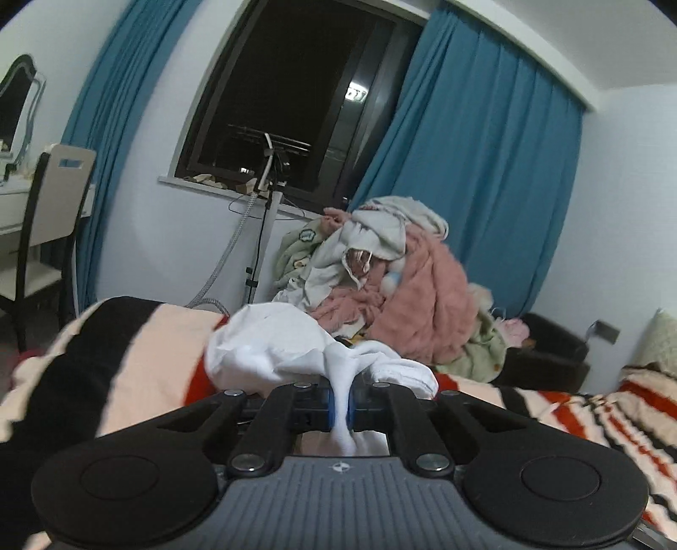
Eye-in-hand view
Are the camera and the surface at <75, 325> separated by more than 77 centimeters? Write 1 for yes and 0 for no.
0
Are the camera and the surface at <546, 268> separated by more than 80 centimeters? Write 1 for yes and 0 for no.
1
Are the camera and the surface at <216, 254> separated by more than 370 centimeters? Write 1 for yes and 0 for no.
0
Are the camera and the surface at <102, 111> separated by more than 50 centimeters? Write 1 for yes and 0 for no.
1
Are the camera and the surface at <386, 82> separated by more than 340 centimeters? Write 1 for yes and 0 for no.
0
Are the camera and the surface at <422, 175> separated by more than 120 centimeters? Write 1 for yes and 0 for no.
1
